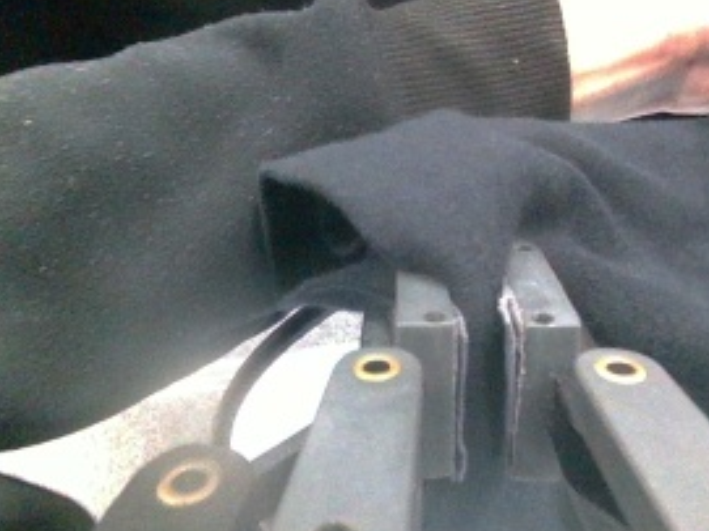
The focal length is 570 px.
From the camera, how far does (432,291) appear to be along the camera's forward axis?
0.293 feet

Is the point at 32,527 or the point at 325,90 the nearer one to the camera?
the point at 325,90

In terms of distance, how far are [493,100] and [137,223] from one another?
107 mm

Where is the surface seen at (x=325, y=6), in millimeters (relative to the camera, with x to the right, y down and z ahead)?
(-8, -76, 165)

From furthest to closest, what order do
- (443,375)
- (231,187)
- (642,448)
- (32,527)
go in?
(32,527) → (231,187) → (443,375) → (642,448)

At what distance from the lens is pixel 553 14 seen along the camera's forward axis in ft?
0.539

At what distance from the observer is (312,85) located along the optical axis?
162 millimetres

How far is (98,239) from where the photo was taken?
0.518 feet

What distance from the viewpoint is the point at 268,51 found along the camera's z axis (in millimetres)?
167

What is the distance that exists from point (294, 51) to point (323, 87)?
0.049ft

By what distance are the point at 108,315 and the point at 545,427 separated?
0.404ft

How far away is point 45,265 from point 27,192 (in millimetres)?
19

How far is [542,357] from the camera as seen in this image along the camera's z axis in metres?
0.079

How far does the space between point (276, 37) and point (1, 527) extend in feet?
0.775

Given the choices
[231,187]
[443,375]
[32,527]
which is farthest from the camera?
[32,527]

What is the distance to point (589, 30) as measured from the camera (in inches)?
6.52

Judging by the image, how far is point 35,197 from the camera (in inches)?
6.04

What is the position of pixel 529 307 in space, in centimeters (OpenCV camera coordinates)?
(2.6, 0.6, 8.3)

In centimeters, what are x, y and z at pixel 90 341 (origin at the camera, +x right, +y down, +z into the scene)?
(-7.1, 2.0, 16.2)

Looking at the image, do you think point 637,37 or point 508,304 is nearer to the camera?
point 508,304

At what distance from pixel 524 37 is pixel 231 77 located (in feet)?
0.286

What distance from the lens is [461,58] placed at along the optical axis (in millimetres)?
163

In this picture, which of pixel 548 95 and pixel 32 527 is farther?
pixel 32 527
